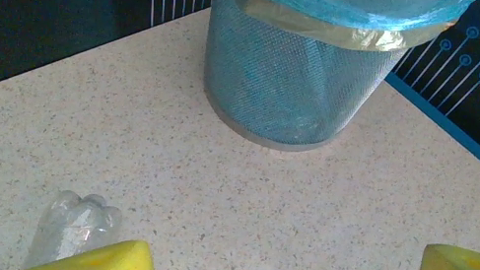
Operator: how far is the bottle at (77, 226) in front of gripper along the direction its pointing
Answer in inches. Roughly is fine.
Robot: 8 inches more.
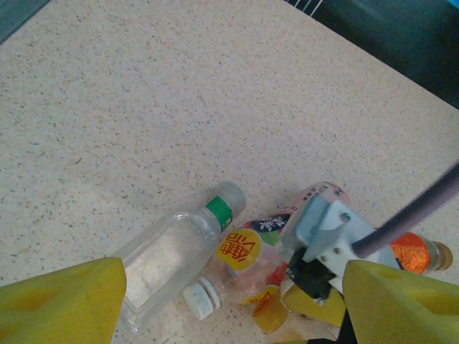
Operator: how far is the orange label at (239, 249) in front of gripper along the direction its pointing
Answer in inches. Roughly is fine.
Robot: 5 inches more.
